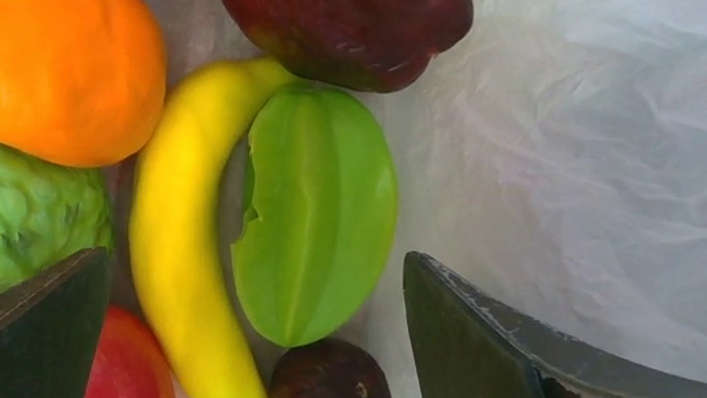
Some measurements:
Prompt: Pushing the orange fruit located at column 27, row 44 leftward: does that bring it nearer the image centre?
Options: no | yes
Response: no

Prompt: Sliding the camera sideways to get the orange fruit located at column 27, row 44 out of the shot quickest, which way should it move, right or left?
Options: right | left
Response: right

